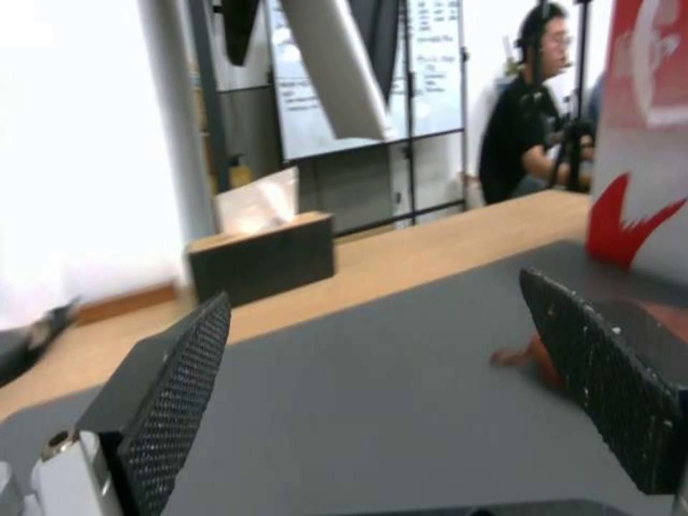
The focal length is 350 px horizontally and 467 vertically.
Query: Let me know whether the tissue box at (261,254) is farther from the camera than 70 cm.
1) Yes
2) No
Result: 2
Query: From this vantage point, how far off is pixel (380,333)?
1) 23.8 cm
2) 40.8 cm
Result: 2
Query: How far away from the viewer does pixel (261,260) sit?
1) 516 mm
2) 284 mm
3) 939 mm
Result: 1
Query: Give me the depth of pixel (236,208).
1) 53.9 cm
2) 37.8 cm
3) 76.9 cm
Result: 1
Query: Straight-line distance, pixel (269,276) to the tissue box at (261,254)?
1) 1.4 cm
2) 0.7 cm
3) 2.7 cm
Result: 3
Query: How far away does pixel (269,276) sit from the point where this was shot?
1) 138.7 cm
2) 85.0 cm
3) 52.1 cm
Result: 3
